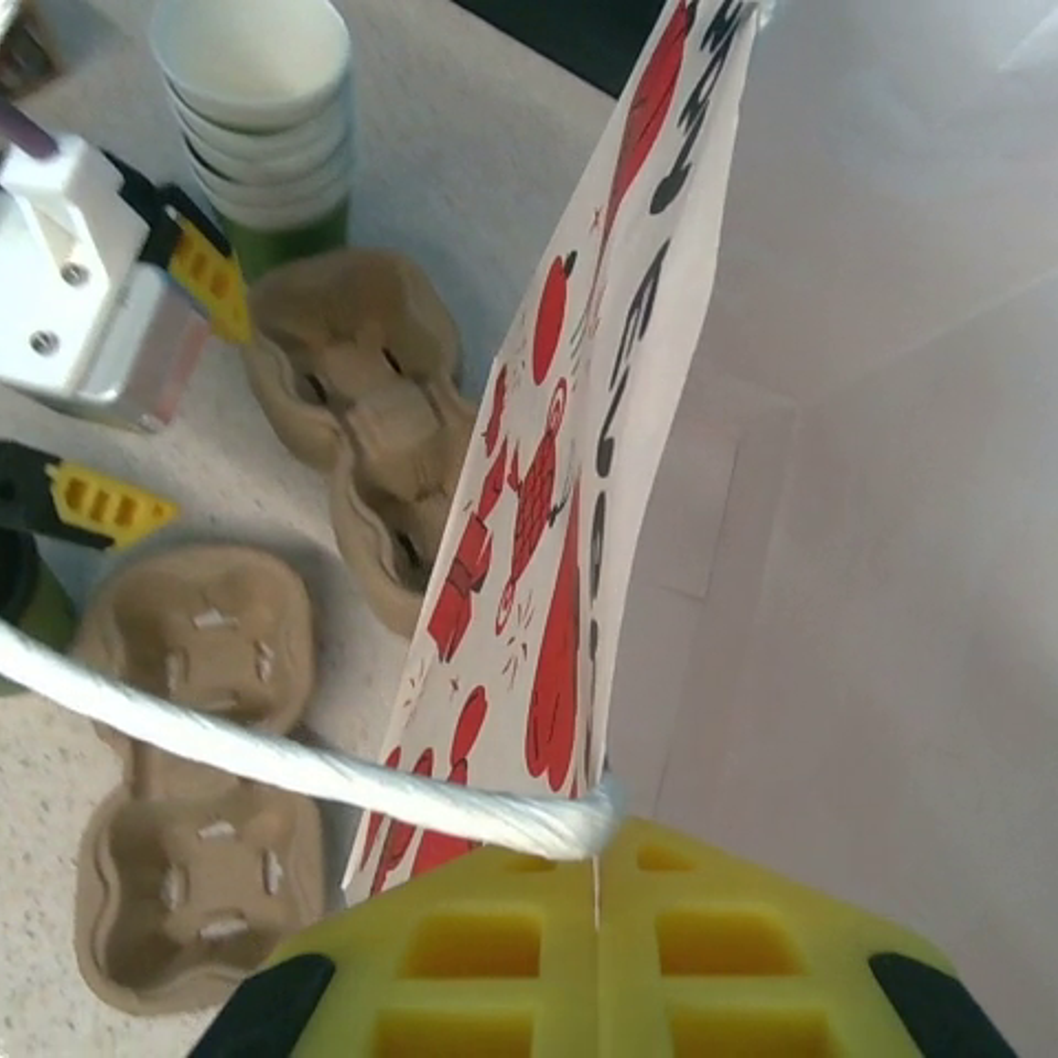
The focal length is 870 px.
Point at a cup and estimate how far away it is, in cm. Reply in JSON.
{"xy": [252, 65], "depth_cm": 41.1}
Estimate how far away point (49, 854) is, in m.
0.41
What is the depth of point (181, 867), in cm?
42.0
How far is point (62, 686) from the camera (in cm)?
7.5
